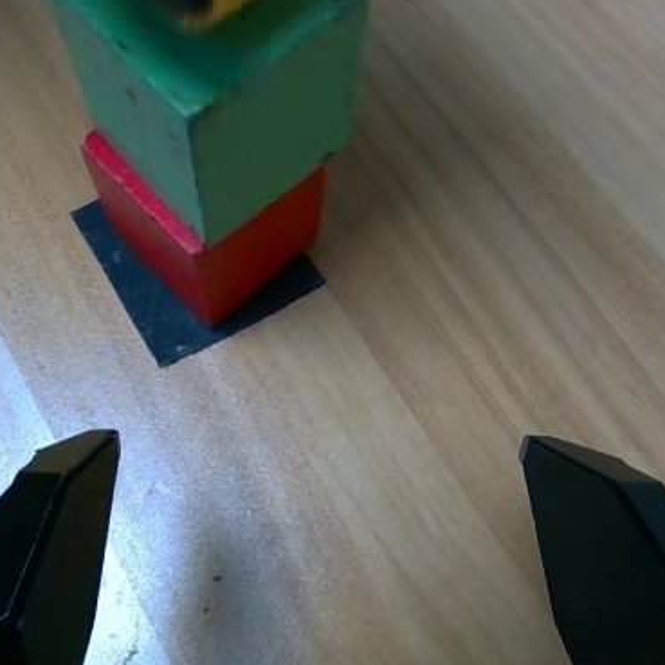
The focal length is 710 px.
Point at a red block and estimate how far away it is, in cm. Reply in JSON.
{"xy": [217, 278], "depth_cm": 16.5}
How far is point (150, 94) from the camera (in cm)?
11.7
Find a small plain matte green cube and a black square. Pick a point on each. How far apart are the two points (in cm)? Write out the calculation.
Small plain matte green cube: pixel (224, 116), depth ≈ 11.9 cm
Black square: pixel (172, 332), depth ≈ 18.7 cm
Gap across the image ≈ 3.3 cm
Depth gap = 18.7 - 11.9 = 6.8 cm
Distance = √(gap across the image² + depth gap²) = √(3.3² + 6.8²) = 7.6 cm
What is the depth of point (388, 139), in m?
0.204
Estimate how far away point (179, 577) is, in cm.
17.0
